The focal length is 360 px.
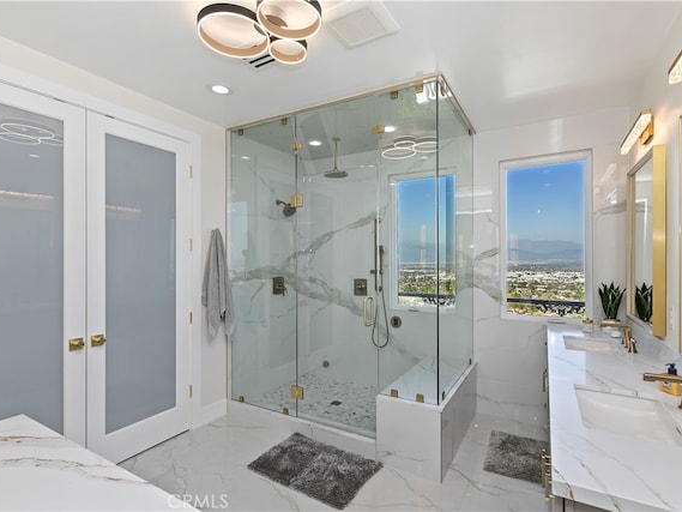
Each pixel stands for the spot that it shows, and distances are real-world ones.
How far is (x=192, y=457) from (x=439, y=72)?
314cm

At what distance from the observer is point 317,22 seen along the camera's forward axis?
1.59 meters

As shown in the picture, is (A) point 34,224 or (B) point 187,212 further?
(B) point 187,212

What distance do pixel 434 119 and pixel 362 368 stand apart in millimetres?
2040

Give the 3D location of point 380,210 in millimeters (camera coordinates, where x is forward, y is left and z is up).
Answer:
(2876, -318, 365)

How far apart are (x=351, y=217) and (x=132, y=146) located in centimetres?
172

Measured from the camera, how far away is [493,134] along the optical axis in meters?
3.29

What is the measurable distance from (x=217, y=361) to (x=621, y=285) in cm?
345

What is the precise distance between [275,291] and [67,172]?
1.78 metres

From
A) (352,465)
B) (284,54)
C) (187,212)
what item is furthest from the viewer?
(187,212)

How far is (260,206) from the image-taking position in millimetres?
3383

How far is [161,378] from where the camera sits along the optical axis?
283cm

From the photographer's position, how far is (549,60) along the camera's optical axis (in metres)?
2.14

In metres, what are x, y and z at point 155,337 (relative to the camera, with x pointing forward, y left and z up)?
(2.79, 1.43, -0.63)

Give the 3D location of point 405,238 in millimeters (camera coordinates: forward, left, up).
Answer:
(2747, -496, 138)

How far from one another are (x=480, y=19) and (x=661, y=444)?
6.34ft

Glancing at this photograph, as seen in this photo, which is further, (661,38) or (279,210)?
(279,210)

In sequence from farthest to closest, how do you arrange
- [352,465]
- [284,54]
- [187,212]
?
[187,212], [352,465], [284,54]

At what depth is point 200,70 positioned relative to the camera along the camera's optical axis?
2323 millimetres

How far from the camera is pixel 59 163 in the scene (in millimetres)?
2248

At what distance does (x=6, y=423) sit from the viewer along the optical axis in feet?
5.40

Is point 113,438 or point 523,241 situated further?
point 523,241

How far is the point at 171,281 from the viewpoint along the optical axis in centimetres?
290
